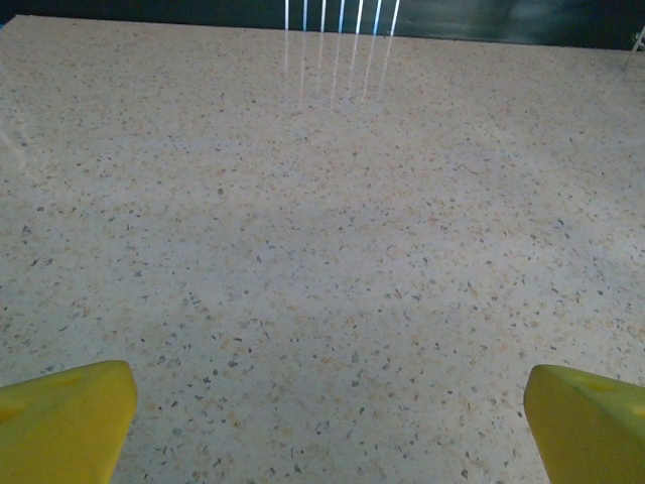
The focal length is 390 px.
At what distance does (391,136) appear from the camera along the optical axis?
11.41 inches

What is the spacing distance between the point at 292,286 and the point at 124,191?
0.120 m

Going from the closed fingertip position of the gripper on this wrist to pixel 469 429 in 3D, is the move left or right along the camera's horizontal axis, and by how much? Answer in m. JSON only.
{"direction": "right", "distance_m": 0.058}

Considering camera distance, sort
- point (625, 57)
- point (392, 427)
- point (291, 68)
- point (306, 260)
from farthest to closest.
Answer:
point (625, 57) → point (291, 68) → point (306, 260) → point (392, 427)

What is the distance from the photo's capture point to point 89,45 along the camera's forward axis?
34.7 centimetres

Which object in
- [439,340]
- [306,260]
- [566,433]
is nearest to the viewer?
[566,433]

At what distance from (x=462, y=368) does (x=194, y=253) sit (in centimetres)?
14.3

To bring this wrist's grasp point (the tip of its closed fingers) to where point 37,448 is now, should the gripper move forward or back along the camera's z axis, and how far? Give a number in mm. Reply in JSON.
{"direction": "back", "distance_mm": 28}

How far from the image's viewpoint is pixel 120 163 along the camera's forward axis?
24.7 centimetres

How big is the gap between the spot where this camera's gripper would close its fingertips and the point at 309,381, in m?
0.078

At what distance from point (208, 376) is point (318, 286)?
67 millimetres

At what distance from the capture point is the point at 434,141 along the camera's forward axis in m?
0.289

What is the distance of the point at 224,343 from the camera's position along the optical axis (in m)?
0.174

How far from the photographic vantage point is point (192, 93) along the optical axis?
30.8 cm

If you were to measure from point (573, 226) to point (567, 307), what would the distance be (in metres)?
0.066

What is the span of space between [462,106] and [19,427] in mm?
342

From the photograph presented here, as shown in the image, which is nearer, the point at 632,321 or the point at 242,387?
the point at 242,387

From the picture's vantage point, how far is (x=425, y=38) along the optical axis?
0.413 m

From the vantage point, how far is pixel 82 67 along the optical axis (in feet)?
1.057

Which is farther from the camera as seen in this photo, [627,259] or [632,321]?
[627,259]

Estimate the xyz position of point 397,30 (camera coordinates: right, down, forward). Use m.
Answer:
(0.079, -0.222, 0.410)

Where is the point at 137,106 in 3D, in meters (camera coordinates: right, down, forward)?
(-0.138, -0.101, 0.290)

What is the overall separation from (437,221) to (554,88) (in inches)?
9.25

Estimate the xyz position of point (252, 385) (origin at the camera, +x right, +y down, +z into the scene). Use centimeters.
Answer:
(-2.9, 6.0, 16.3)

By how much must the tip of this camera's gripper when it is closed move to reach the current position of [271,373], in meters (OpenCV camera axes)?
(-0.023, 0.022, 0.074)

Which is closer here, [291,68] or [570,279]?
[570,279]

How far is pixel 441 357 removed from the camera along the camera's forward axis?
178 mm
